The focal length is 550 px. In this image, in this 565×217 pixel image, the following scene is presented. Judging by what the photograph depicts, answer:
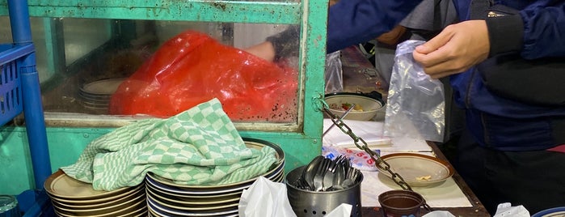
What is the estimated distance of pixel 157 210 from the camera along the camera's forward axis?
1.04 m

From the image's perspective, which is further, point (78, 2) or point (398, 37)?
point (398, 37)

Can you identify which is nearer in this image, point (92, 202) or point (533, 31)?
point (92, 202)

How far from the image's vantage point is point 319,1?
120 centimetres

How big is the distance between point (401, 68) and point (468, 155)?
465 millimetres

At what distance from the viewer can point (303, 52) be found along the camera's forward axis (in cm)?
124

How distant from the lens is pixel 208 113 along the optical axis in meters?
1.15

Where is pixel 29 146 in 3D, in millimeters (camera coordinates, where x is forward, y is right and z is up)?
(1210, -557, -83)

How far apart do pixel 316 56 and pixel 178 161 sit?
0.41m

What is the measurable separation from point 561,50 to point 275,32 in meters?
0.86

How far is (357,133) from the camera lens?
6.40 feet

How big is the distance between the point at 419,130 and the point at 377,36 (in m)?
0.39

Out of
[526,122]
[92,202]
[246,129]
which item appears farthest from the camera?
[526,122]

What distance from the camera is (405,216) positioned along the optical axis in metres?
1.13

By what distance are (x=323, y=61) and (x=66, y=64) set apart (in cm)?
61

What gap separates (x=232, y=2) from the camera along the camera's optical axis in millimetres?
1197

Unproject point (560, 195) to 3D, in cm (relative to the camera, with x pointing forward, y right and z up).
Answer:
(171, 86, -27)

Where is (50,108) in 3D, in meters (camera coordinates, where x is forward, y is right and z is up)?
(1.30, -0.55, 0.00)

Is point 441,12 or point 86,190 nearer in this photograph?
point 86,190

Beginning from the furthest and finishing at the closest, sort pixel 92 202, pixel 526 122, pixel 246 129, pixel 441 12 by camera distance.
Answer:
pixel 441 12, pixel 526 122, pixel 246 129, pixel 92 202

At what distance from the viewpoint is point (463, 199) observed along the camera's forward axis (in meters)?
1.44

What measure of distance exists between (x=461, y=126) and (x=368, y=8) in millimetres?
1116

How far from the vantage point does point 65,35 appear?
50.3 inches
